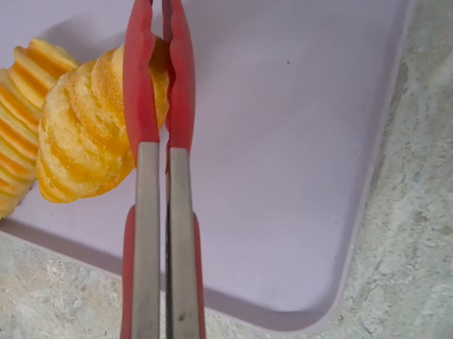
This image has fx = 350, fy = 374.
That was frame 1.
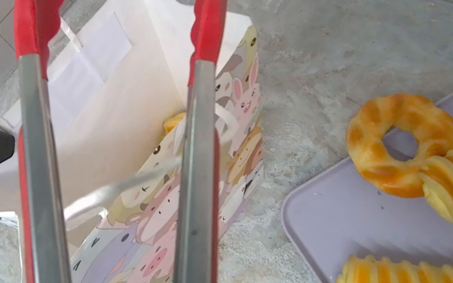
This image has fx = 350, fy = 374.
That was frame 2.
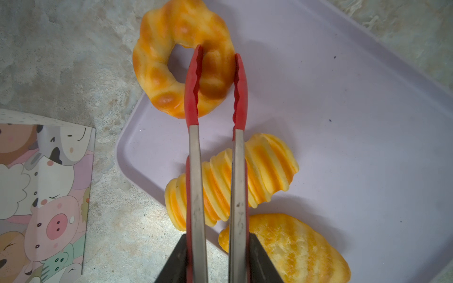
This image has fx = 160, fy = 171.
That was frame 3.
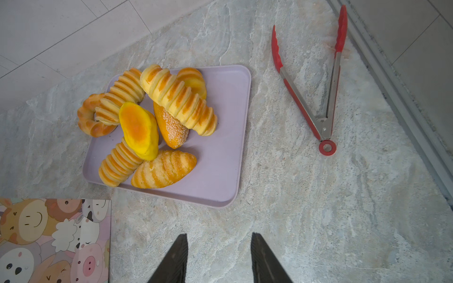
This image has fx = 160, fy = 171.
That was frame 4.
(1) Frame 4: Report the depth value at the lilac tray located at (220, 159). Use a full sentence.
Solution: The lilac tray located at (220, 159) lies at roughly 304 mm from the camera.
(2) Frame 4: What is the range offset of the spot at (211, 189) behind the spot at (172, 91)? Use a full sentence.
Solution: From the viewpoint, the spot at (211, 189) is farther than the spot at (172, 91) by approximately 41 mm.
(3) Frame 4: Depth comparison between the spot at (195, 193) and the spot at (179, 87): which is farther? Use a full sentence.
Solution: Comparing how far the spot at (195, 193) and the spot at (179, 87) are from the camera, the farther is the spot at (195, 193).
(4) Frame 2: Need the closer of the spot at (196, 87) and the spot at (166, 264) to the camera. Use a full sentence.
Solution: Of the spot at (196, 87) and the spot at (166, 264), the camera is closer to the spot at (196, 87).
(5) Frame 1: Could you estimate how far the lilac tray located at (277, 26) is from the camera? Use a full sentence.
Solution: The depth of the lilac tray located at (277, 26) is 235 mm.
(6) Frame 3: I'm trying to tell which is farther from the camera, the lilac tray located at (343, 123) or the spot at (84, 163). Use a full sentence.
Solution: Comparing the spot at (84, 163) and the lilac tray located at (343, 123), the more distant object is the spot at (84, 163).
